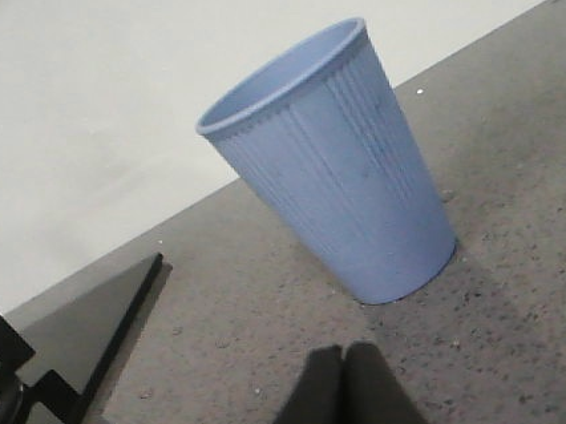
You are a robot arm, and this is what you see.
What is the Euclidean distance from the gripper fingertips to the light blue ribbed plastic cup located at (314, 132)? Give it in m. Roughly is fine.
0.14
